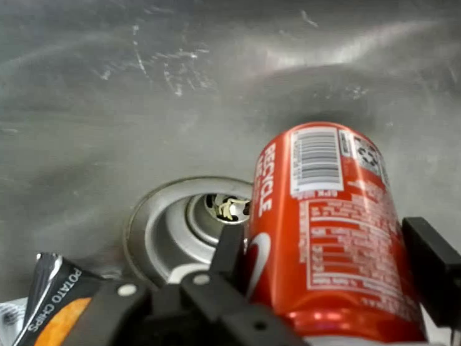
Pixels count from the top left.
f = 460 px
- the can at (x=326, y=272) aperture needed: 5.1 centimeters
